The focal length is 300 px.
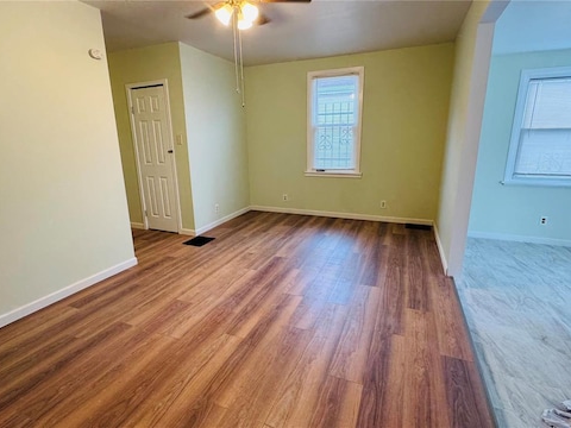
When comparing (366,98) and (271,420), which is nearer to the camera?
(271,420)

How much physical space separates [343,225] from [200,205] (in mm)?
2159

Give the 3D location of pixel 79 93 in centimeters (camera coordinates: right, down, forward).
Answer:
(-178, -104, 254)

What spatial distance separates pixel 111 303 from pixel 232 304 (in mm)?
1032

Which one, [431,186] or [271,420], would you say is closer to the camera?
[271,420]

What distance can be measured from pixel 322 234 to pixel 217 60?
2.97 metres

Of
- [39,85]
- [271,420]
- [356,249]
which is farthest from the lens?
[356,249]

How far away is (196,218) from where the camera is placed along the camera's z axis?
13.9 feet

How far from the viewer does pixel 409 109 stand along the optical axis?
4.35 meters

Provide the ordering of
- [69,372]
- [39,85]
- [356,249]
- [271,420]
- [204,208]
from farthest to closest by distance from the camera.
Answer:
[204,208] > [356,249] > [39,85] > [69,372] > [271,420]

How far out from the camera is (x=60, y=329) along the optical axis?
2.15m

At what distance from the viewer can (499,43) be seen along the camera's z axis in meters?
3.43

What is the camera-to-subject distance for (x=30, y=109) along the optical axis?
2.23 meters

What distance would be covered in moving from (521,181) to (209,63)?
447cm

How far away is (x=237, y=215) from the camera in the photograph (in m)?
5.20

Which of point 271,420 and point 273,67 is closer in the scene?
point 271,420

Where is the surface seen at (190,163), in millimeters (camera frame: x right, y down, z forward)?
(-1282, -680, 4018)

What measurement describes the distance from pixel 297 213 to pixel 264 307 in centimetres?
306

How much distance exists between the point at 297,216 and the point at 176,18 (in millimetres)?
3251

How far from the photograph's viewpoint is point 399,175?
461 centimetres

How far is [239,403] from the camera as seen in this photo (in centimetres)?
154

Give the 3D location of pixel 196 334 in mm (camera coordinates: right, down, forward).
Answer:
(-623, 842, 2084)

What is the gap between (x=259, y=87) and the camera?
502 centimetres
